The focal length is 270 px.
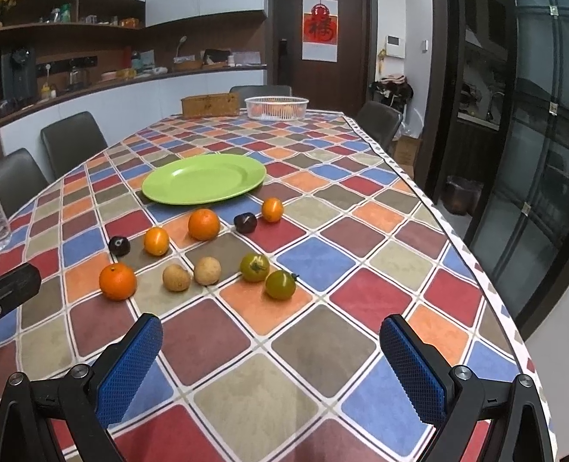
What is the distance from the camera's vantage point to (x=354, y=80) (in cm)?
225.9

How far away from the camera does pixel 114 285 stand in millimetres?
216

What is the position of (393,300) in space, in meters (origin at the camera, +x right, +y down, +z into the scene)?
(0.112, 0.070, 0.250)

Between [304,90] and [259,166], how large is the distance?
2261mm

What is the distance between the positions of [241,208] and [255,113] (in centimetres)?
73.9

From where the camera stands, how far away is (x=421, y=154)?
74.51 inches

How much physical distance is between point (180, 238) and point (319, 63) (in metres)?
2.52

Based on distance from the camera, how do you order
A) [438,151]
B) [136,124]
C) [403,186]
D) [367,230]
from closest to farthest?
[367,230] < [403,186] < [136,124] < [438,151]

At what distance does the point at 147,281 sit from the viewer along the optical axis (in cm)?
25.6

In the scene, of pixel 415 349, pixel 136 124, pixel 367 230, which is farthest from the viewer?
pixel 136 124

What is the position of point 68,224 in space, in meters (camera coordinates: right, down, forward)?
(-0.368, -0.014, 0.345)

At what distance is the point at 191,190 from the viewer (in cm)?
43.1

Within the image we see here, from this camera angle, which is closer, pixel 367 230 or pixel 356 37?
pixel 367 230

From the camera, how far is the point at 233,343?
0.20m

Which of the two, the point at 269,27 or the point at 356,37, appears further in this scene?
the point at 356,37

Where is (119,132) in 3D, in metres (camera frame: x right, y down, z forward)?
(-1.072, -0.653, 1.406)

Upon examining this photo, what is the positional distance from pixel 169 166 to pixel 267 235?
292 millimetres

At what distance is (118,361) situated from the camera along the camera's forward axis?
0.218 feet

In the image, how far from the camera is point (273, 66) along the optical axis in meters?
2.09

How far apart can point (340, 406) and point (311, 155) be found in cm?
53.7

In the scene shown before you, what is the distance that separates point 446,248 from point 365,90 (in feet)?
8.07

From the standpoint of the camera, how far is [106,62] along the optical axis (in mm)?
1531

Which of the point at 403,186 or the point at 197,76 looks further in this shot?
the point at 197,76
